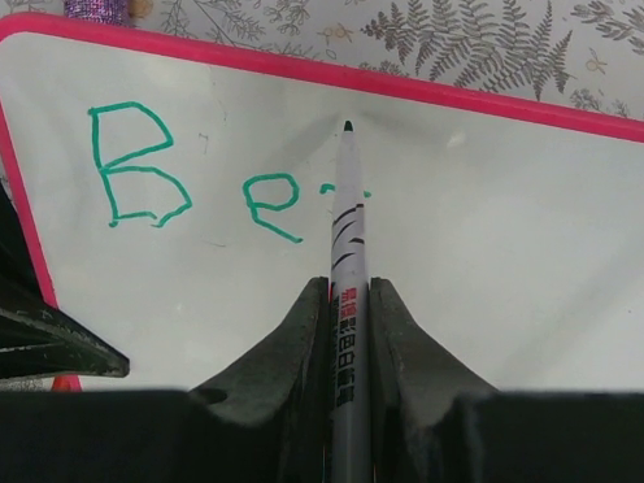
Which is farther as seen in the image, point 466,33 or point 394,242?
point 466,33

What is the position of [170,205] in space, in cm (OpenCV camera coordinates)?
(-6.2, -1.5, 23.4)

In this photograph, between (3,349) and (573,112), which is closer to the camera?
(573,112)

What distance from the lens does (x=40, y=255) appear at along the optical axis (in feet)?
0.869

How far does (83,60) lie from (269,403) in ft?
0.553

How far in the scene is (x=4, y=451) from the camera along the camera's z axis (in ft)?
0.109

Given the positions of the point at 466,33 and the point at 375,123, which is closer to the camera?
the point at 375,123

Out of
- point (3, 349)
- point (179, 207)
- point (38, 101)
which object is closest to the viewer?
point (38, 101)

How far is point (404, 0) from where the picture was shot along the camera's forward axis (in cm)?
40.6

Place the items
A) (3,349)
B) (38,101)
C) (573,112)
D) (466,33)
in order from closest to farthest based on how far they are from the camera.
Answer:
(573,112), (38,101), (3,349), (466,33)

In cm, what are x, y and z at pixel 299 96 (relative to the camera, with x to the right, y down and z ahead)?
(-0.8, -5.0, 19.3)

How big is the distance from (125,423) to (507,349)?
0.808ft

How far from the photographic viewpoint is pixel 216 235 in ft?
0.788

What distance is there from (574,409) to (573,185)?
184mm

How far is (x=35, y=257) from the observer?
26.5 centimetres

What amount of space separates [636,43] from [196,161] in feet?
1.189

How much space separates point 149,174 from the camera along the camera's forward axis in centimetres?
22.6

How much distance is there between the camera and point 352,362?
110 millimetres

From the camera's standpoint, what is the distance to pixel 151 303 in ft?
0.903

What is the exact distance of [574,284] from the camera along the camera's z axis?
0.743 feet

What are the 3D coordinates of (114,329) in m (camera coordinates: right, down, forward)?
(-0.105, 0.044, 0.292)

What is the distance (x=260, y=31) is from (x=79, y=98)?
22.6 centimetres

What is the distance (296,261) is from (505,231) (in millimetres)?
87
